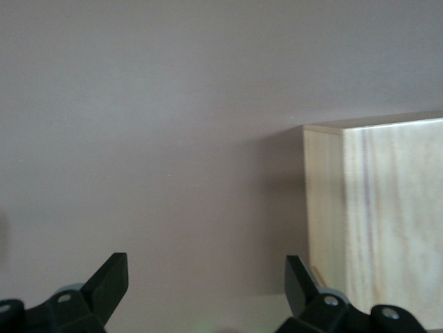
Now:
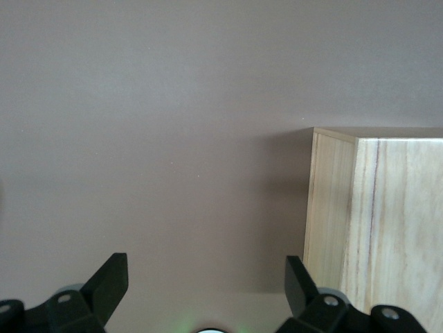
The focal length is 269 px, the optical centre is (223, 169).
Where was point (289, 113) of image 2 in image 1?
[278, 114]
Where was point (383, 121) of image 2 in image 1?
[370, 111]
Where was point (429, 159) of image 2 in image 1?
[414, 141]
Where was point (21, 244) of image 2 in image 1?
[29, 272]
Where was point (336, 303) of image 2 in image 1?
on the gripper
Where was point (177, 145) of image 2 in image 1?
[173, 157]
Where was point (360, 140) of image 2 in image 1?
[345, 131]
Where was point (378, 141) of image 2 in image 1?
[363, 129]
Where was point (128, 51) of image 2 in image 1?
[116, 72]
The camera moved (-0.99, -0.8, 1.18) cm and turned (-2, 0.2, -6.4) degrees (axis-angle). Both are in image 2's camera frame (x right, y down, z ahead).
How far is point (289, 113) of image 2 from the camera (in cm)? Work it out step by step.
Match in image 1: (278, 114)
Lens distortion: small
Without the rotation = (278, 114) rotated by (2, -0.2, 6.4) degrees = (284, 111)
Parallax in x = 284 - 289 = -5 px, too small to triangulate
Depth ~ 56.6 cm
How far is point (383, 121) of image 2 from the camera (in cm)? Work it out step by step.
Match in image 1: (370, 111)
Lens distortion: small
Without the rotation = (370, 111) rotated by (2, -0.2, 6.4) degrees = (376, 118)
Parallax in x = 376 - 383 = -7 px, too small to triangulate
Depth ~ 56.5 cm
